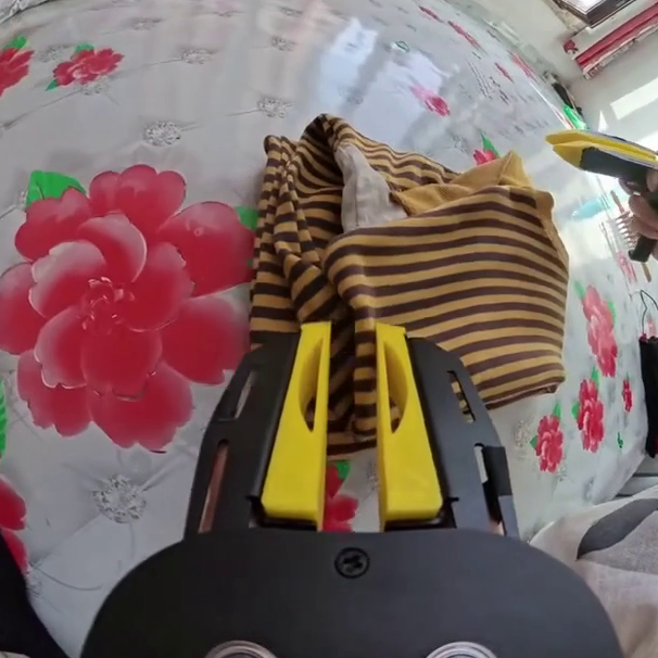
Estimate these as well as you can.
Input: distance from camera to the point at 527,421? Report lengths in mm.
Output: 296 millimetres.
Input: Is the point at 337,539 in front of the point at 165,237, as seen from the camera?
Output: Yes.
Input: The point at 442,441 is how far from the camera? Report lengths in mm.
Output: 73 millimetres.
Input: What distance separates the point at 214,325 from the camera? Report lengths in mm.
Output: 191 millimetres.
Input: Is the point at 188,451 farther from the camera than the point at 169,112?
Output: No.
